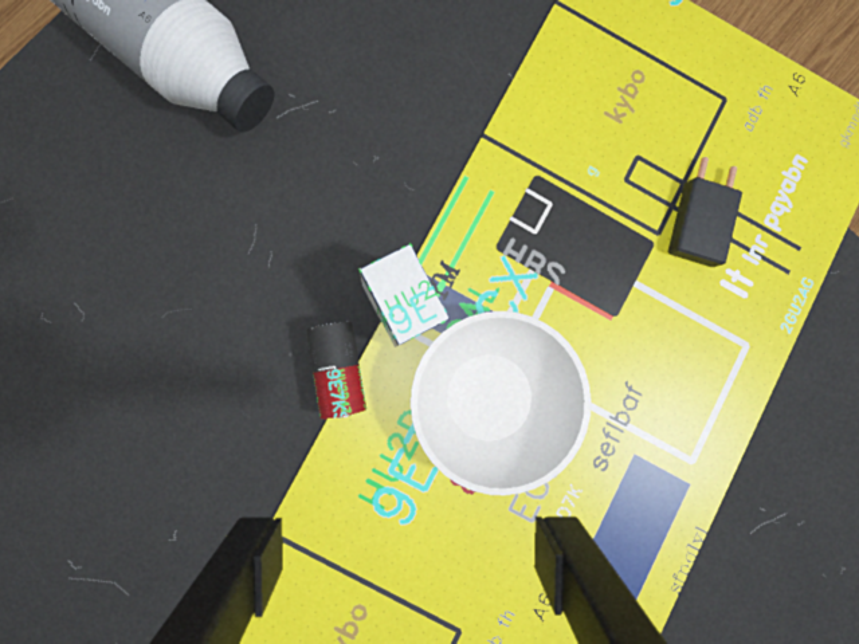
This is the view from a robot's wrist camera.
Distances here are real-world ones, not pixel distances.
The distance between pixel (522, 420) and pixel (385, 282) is 123 mm.
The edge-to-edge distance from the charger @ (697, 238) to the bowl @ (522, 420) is 97 mm.
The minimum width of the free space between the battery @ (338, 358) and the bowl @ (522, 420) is 28 mm.
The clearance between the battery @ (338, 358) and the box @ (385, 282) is 15 mm.
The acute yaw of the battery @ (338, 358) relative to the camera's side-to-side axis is 80°.
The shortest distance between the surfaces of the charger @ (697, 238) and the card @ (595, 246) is 8 mm.
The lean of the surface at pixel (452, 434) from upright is 49°.
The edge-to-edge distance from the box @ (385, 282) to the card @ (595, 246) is 54 mm.
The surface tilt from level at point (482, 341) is 47°.
